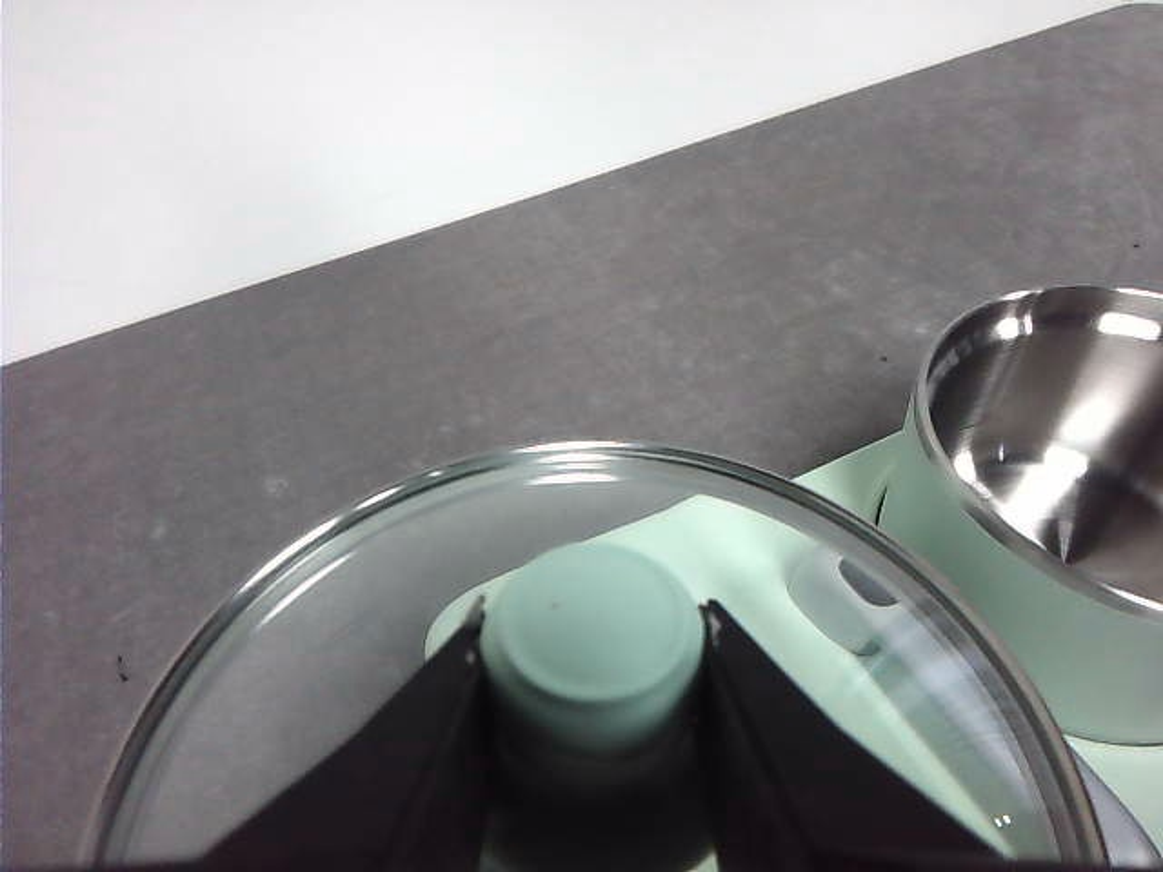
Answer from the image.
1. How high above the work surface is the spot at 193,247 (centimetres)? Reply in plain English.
The spot at 193,247 is 4.2 centimetres above the work surface.
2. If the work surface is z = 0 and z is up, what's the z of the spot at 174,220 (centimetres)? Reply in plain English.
The spot at 174,220 is 6.4 centimetres above the work surface.
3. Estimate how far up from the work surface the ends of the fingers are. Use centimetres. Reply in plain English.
The fingertips are 25.2 centimetres off the work surface.
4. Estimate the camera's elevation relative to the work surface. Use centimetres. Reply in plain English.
The camera is 36.3 centimetres above the work surface.
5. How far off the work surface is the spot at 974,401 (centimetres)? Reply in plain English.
The spot at 974,401 is 10.7 centimetres above the work surface.
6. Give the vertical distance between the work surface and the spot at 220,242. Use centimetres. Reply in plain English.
Relative to the work surface, the height of the spot at 220,242 is 3.9 centimetres.
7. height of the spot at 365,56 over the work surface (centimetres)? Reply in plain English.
Relative to the work surface, the height of the spot at 365,56 is 13.5 centimetres.
